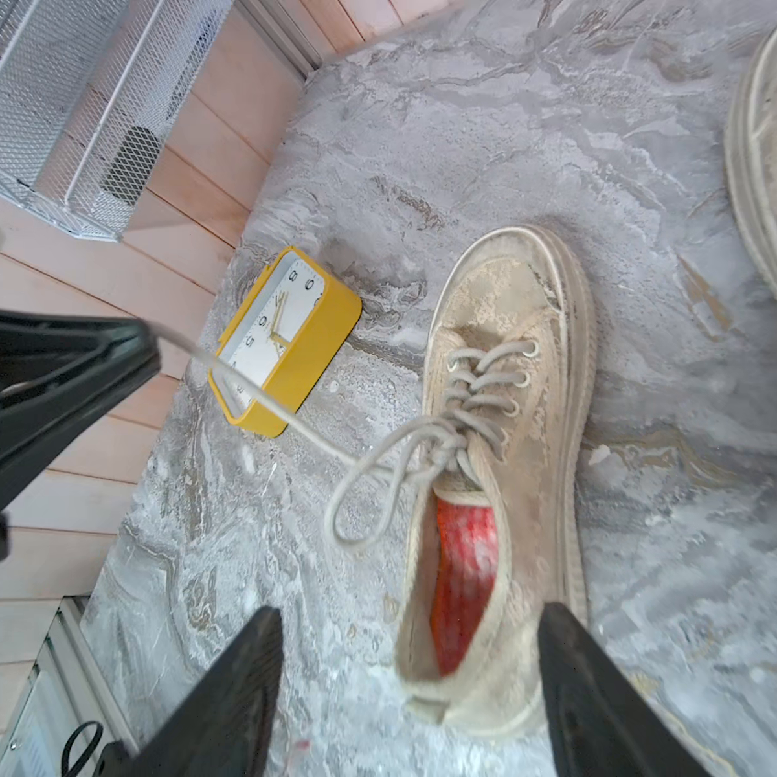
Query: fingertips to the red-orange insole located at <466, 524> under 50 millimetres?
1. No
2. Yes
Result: 1.
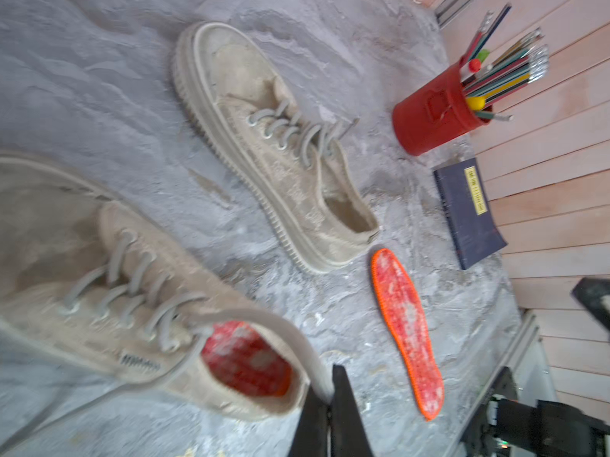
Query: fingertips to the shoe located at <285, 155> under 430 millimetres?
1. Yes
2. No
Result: 1.
